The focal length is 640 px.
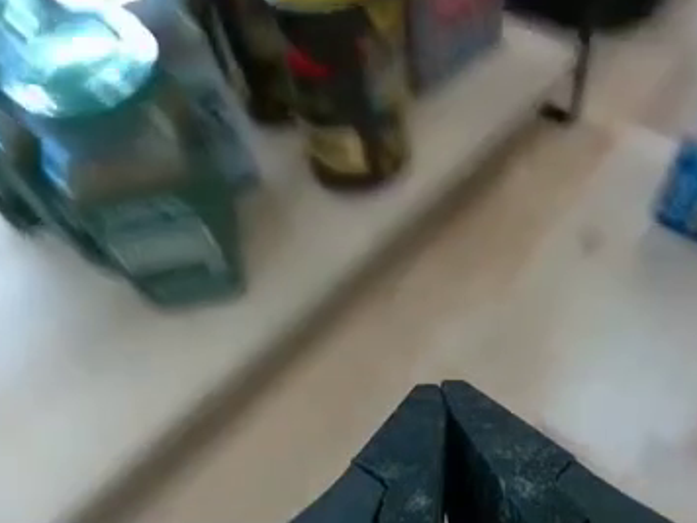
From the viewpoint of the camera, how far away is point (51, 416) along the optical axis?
24.5 centimetres

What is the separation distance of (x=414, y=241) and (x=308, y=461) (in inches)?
4.80

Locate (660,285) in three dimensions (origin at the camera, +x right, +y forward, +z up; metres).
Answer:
(0.145, 0.287, -0.011)

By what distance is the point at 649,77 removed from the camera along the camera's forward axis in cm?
36.8

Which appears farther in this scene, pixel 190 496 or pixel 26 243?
pixel 26 243

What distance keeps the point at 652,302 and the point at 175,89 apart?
0.221 m

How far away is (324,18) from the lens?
21.3cm

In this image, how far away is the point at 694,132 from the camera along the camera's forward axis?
0.263 m

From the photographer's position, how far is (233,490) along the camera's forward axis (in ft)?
0.861

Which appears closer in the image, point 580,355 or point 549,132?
point 580,355

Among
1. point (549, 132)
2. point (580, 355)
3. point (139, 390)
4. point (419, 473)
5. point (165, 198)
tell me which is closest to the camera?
point (419, 473)

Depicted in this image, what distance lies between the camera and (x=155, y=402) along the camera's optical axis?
242 mm

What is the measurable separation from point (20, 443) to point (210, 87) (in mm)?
154

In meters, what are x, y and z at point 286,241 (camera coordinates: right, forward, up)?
(-0.026, 0.278, 0.008)

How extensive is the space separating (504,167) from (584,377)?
12.7 centimetres

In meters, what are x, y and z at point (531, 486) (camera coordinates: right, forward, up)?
(0.020, 0.066, -0.024)

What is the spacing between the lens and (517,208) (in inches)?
12.85

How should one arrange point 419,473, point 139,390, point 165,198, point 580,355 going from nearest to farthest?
point 419,473, point 165,198, point 139,390, point 580,355

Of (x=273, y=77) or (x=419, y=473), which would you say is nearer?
(x=419, y=473)

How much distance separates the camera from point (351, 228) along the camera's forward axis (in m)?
0.277

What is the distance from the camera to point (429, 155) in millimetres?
295

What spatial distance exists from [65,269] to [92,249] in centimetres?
3.4

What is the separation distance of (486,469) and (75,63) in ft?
0.567
